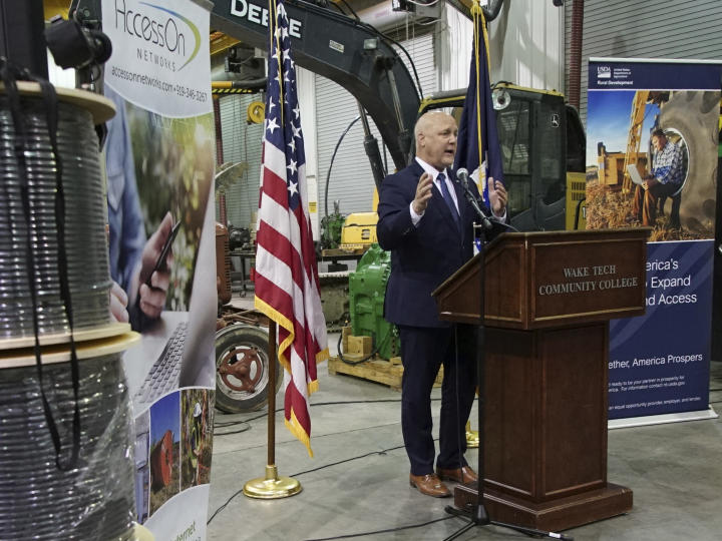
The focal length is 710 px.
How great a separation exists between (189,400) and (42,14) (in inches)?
57.0

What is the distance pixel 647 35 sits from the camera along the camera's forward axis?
884 cm

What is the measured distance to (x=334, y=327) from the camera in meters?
8.74

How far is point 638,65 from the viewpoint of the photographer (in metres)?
4.44

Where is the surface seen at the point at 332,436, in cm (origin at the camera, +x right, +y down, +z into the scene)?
(-18, 108, 461)

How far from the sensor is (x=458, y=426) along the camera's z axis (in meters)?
3.49

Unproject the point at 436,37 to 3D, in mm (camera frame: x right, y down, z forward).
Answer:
(1217, -3736, 11277)

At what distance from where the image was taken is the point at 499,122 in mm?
6461

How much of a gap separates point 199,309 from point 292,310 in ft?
3.35

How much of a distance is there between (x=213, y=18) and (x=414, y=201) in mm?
2945

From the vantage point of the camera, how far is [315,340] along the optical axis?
12.0 ft

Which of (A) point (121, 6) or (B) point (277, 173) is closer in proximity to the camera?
(A) point (121, 6)

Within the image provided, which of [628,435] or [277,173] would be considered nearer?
[277,173]

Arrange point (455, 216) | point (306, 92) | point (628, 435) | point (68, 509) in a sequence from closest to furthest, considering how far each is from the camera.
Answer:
1. point (68, 509)
2. point (455, 216)
3. point (628, 435)
4. point (306, 92)

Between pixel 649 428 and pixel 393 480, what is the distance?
1909mm

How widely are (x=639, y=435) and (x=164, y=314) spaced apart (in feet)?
10.9

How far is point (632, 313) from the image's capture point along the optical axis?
3.09 meters

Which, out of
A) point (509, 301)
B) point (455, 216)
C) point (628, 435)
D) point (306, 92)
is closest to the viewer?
point (509, 301)

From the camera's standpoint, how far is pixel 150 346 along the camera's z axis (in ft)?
7.22

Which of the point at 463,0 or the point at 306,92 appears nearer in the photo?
the point at 463,0

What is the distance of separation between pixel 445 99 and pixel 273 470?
153 inches

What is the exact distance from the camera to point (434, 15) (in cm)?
974

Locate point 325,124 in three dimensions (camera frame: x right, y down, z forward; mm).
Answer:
(-713, -2953, 14369)
